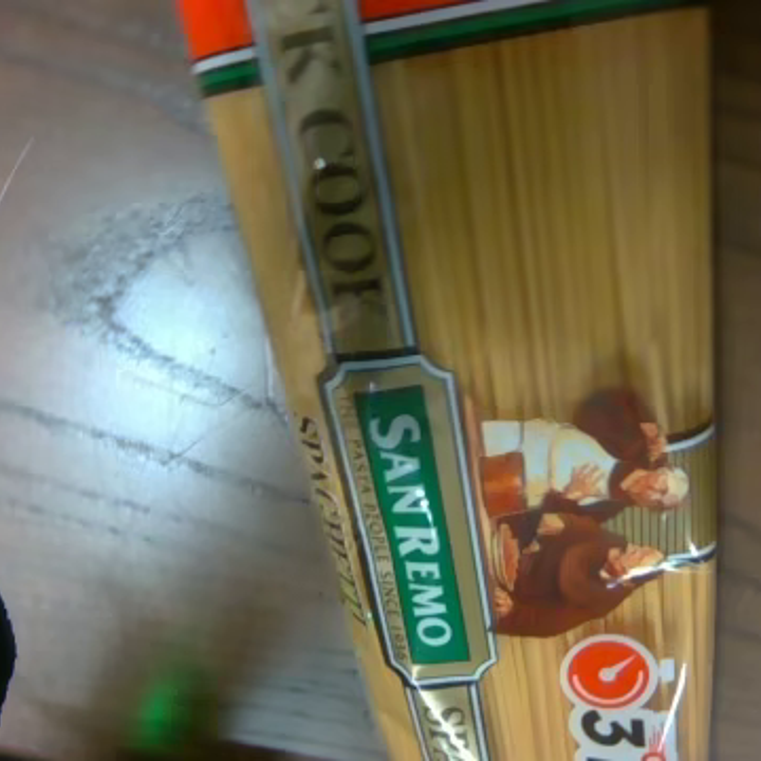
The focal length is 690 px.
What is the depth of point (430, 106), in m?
0.104
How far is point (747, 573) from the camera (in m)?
0.177
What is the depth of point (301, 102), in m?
0.105
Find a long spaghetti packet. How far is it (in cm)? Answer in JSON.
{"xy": [466, 140], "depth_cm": 10.6}
